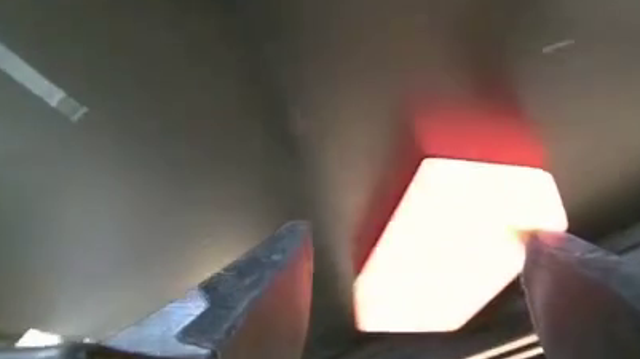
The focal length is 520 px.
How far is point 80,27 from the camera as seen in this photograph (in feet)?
0.276

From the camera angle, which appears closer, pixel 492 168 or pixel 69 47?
pixel 69 47

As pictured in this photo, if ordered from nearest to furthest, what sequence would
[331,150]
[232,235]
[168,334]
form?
[168,334], [331,150], [232,235]

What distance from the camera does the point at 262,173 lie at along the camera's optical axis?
0.116 meters

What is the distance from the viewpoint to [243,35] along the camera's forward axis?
8.5 cm

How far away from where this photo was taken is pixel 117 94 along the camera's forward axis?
0.097 meters

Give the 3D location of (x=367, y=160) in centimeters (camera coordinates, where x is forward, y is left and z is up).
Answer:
(11.2, -1.1, 0.4)

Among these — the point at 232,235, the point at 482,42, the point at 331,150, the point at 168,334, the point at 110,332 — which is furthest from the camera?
the point at 110,332

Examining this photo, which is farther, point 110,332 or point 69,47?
point 110,332

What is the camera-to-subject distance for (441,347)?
0.610ft

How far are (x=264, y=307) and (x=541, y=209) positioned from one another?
79mm

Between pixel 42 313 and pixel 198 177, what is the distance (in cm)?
10.1

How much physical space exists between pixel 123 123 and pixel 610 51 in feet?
0.298

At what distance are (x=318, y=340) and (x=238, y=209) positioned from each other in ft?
0.320

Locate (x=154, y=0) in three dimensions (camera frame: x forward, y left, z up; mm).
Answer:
(80, 25, 27)

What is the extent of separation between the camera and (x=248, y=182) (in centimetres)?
11.9

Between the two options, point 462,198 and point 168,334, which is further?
point 462,198

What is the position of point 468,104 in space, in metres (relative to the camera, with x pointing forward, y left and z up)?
(0.097, -0.029, 0.014)

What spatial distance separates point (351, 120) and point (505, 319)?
0.104 metres

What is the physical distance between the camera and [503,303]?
16.1 cm

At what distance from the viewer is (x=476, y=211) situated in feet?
0.401

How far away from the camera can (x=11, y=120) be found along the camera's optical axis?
10.3 cm
